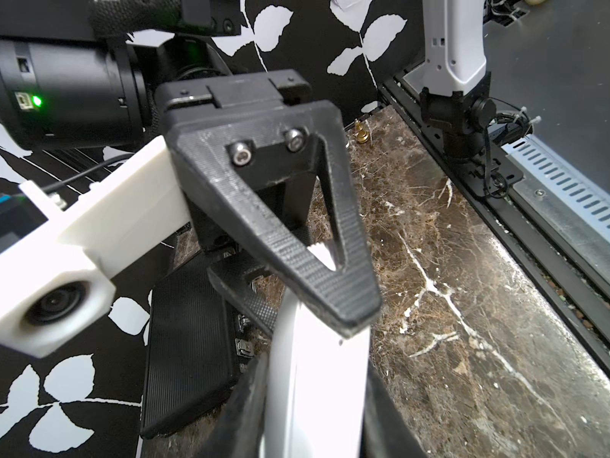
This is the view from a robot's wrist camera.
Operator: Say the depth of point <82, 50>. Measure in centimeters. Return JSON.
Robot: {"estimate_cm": 12.6}
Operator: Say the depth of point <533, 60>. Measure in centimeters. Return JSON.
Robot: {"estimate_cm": 47.6}
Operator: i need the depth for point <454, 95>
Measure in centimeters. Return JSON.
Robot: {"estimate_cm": 32.8}
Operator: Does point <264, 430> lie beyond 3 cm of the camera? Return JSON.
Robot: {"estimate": true}
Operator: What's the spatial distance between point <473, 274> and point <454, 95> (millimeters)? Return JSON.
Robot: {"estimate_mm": 231}
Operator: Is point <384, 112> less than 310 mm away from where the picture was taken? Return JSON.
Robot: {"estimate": false}
